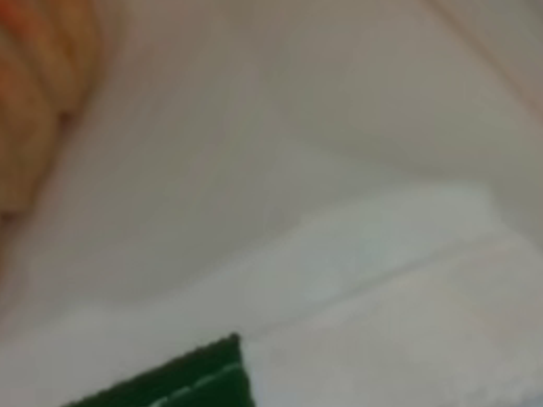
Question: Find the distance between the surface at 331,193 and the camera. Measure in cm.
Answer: 25.4 cm.

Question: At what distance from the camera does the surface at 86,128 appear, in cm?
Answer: 26.8 cm.

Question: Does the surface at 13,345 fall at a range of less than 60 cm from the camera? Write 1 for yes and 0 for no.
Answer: 1

